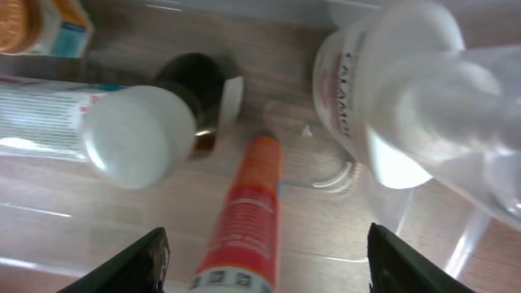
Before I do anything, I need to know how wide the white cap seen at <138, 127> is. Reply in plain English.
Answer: It measures about 34 millimeters.
